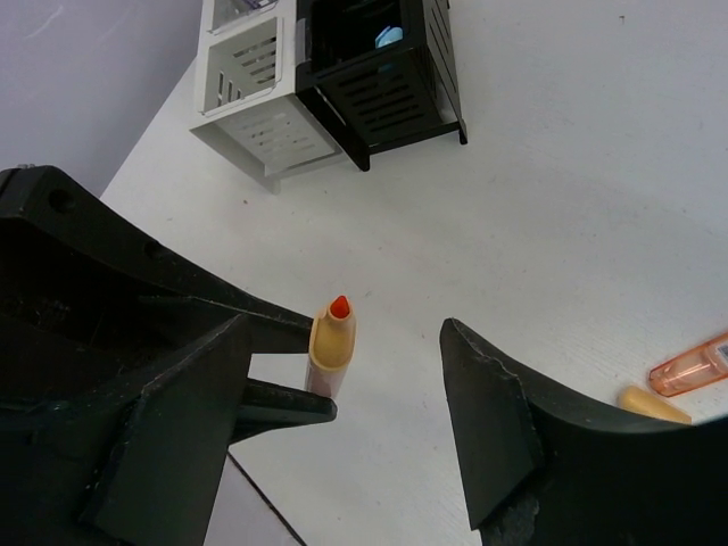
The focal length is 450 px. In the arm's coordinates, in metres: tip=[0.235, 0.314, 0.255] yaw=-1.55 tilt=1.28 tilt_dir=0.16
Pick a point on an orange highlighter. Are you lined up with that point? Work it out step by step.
Orange highlighter: at (334, 323)
Where the gripper would land if it went straight down: (345, 329)
Error right in the image ≈ 0.006 m, ignoring height (the point only appears left of the landing spot because of the viewpoint)
Error up in the image ≈ -0.002 m
Image right, in the arm's axes = (cos(yaw), sin(yaw)) = (cos(-1.55), sin(-1.55)) = (0.021, -1.000)
Image up, in the arm's axes = (-sin(yaw), cos(yaw)) = (1.000, 0.021)
Move = error right * image right + error up * image up = 0.006 * (0.021, -1.000) + (-0.002) * (1.000, 0.021) = (-0.002, -0.006) m
New position = tip + move = (0.235, 0.314) + (-0.002, -0.006) = (0.233, 0.308) m
Distance to move = sqrt((-0.002)^2 + (-0.006)^2) = 0.006 m
Lined up (within 0.02 m)? 0.006 < 0.02, so yes
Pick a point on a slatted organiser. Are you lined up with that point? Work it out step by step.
Slatted organiser: at (251, 118)
Where the gripper would land if it went straight down: (345, 329)
Error right in the image ≈ -0.151 m
Error up in the image ≈ 0.226 m
Image right, in the arm's axes = (cos(yaw), sin(yaw)) = (cos(-1.55), sin(-1.55)) = (0.021, -1.000)
Image up, in the arm's axes = (-sin(yaw), cos(yaw)) = (1.000, 0.021)
Move = error right * image right + error up * image up = -0.151 * (0.021, -1.000) + 0.226 * (1.000, 0.021) = (0.223, 0.156) m
New position = tip + move = (0.235, 0.314) + (0.223, 0.156) = (0.458, 0.470) m
Distance to move = sqrt(0.223^2 + 0.156^2) = 0.272 m
Lined up (within 0.02 m)? 0.272 >= 0.02, so no
